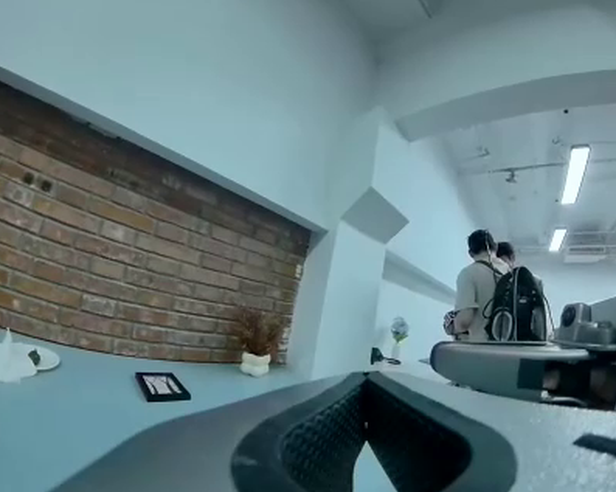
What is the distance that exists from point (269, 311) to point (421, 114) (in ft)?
4.282

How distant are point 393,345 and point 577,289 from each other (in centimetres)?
481.8

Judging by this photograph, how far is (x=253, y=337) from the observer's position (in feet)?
2.679

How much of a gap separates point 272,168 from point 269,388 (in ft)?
2.697

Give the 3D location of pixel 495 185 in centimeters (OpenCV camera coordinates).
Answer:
(259.3, -91.4, 260.1)

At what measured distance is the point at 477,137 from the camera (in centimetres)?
206.2

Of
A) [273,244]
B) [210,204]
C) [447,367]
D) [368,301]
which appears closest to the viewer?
[447,367]

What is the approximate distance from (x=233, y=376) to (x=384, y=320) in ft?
3.923

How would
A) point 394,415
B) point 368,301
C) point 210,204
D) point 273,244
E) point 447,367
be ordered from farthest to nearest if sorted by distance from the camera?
point 368,301 → point 273,244 → point 210,204 → point 447,367 → point 394,415

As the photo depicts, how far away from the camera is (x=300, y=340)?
1.039m

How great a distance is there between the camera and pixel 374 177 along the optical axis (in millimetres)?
1034

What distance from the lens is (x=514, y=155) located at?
6.747 ft

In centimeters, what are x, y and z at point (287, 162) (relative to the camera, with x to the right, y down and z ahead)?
(-9.3, -35.9, 99.9)

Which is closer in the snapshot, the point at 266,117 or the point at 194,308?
the point at 194,308

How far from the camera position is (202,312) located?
86.8cm

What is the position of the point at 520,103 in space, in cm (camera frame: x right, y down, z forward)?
(102.5, -76.4, 78.4)

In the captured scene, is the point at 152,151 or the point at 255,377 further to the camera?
the point at 255,377

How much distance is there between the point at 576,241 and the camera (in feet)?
9.337

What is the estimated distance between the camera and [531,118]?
1.579m

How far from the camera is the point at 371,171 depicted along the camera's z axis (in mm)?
1036

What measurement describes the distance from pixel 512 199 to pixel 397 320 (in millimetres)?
3029

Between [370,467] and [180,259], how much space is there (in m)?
0.851

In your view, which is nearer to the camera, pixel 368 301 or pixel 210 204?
pixel 210 204
